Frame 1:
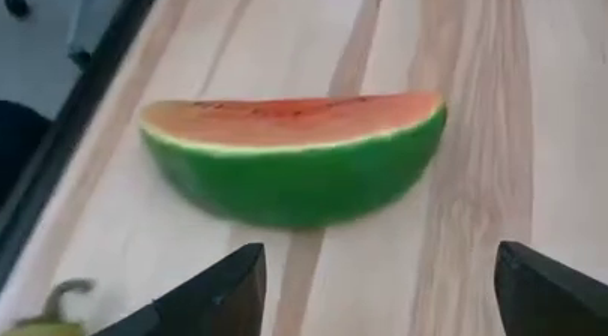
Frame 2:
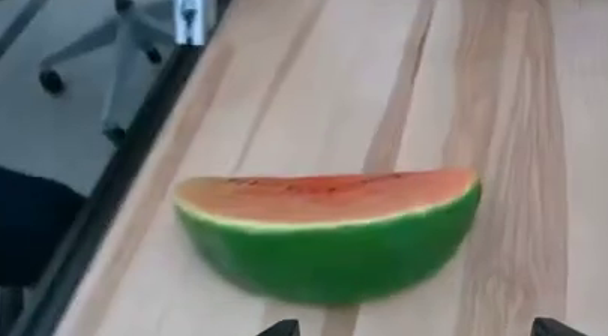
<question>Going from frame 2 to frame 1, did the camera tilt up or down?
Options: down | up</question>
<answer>down</answer>
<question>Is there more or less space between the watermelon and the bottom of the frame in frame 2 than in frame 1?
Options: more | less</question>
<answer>less</answer>
